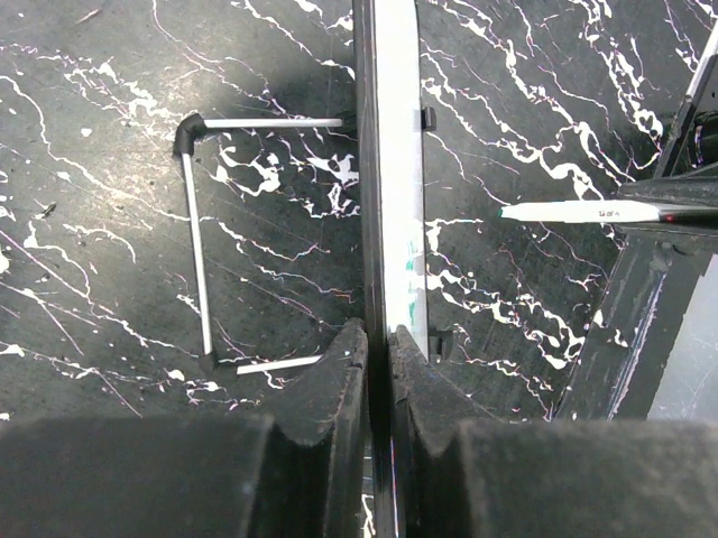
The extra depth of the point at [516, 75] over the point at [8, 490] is thirty-six centimetres.
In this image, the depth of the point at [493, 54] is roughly thirty-eight centimetres.
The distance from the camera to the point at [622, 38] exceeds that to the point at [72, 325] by seventeen centimetres.
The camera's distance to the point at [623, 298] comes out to forty-five centimetres.
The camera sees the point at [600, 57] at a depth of forty-three centimetres.
